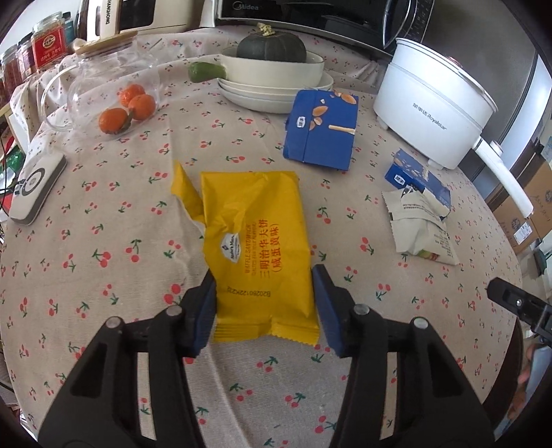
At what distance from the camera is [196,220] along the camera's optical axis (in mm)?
144

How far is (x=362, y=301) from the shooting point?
14.0 cm

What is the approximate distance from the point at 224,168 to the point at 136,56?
10.65 inches

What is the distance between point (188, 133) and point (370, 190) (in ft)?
0.670

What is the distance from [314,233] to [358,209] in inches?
2.25

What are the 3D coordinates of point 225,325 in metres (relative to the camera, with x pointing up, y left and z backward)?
(-0.051, 0.025, -0.096)

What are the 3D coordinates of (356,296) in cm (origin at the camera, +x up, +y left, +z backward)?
(-5.3, -5.9, -14.2)

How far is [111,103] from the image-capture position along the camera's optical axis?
216 mm

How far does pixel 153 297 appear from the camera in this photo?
11.3cm

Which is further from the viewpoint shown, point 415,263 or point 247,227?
point 415,263

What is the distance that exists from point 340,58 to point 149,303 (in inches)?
19.95

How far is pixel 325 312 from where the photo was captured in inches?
3.49

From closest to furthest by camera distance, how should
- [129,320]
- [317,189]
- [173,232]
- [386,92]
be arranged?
[129,320] < [173,232] < [317,189] < [386,92]

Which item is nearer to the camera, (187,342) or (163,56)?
(187,342)

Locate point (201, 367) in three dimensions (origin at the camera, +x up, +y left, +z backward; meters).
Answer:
(-0.084, 0.042, -0.097)

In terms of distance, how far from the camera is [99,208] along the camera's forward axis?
0.444ft

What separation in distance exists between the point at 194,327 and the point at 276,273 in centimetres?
5.9

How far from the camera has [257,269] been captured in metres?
0.118

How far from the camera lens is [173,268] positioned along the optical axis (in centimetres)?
12.7

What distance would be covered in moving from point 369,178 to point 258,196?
13.6cm

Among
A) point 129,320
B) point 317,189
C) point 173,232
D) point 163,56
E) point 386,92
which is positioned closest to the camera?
point 129,320

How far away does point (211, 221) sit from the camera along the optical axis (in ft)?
0.424

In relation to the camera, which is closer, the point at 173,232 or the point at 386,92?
the point at 173,232
